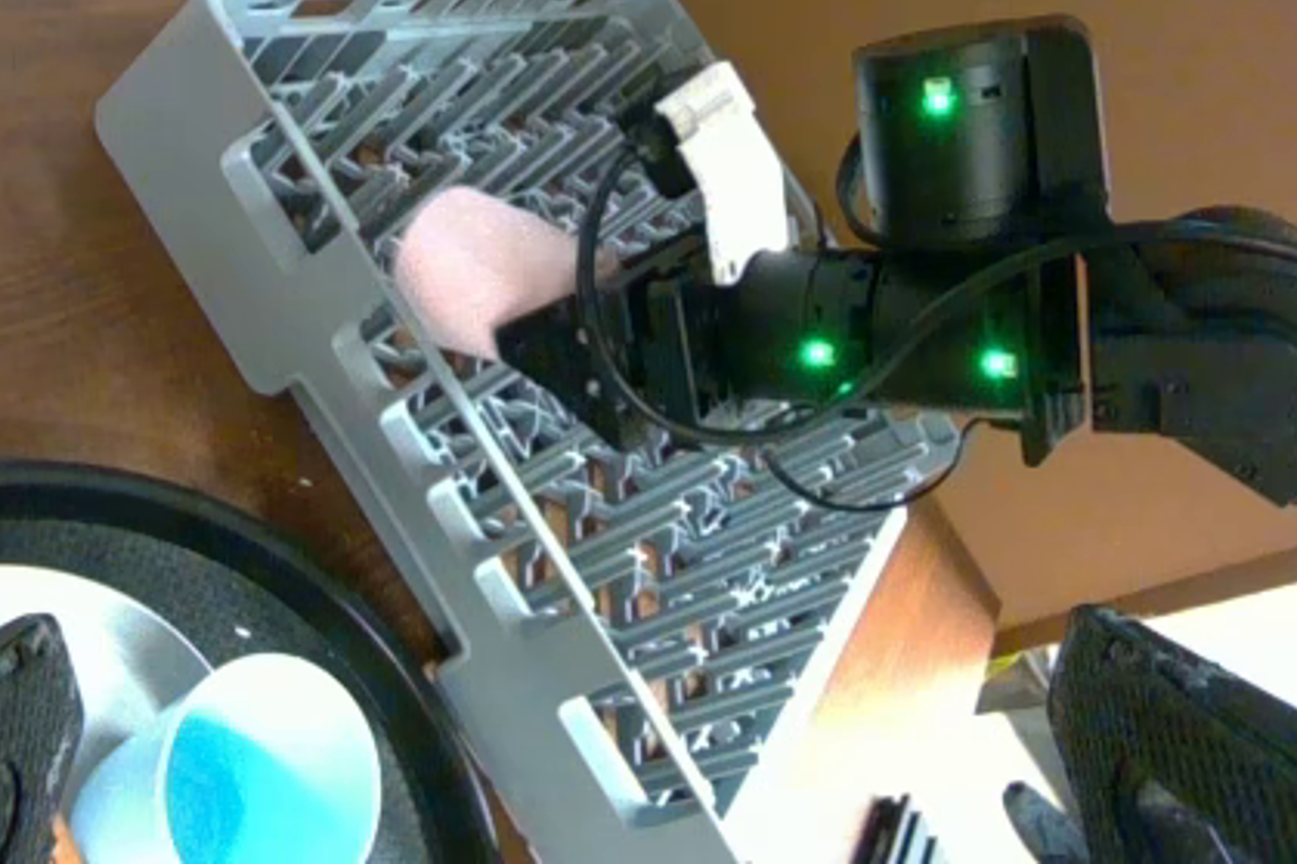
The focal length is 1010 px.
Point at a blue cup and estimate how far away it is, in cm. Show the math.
Location: (236, 785)
Edges: (103, 758), (376, 758)
Apparent size = 376 - 103 = 273 px
Actual size: about 8.8 cm
Depth = focal length * actual size / apparent size = 1010 * 8.8 / 273 = 32.6 cm
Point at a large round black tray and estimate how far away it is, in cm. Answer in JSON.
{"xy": [106, 524], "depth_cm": 39.5}
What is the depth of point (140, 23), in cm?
54.7
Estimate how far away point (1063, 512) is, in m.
0.89
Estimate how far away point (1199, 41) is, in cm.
73.2
